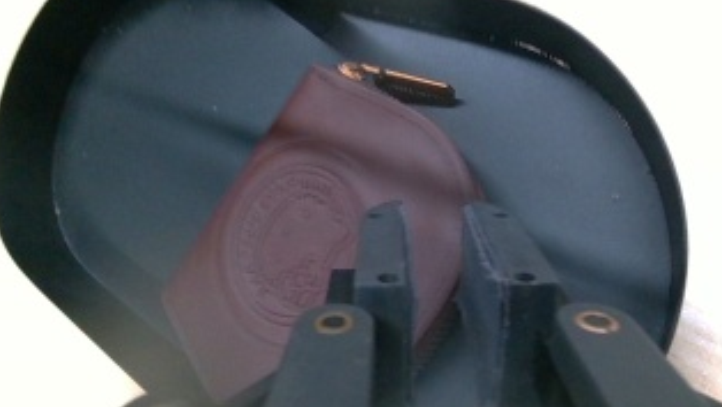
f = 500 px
What depth does the camera see the point at (619, 341) at? 6.4 centimeters
Which is the more faraway one, the point at (134, 309) or the point at (263, 254)? the point at (134, 309)
What is the distance between the point at (592, 260) and the point at (456, 237), measured point to point? 4.7 centimeters
The point at (51, 249) from the point at (592, 152), distance? 24.0 centimeters
How much distance separates the camera from the point at (456, 237)? 11.2 centimeters
Can you tell me which is farther away, the point at (51, 249) or the point at (592, 260)? the point at (51, 249)
